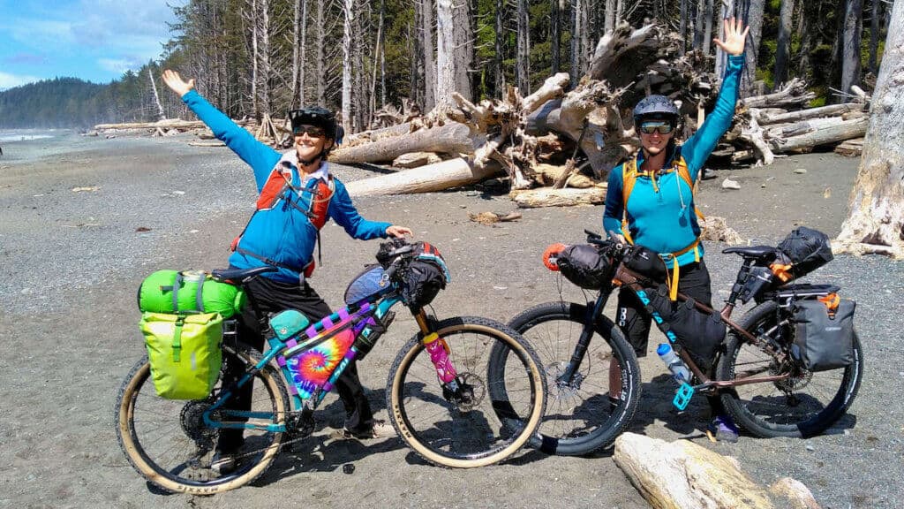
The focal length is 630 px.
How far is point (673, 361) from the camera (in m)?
3.740
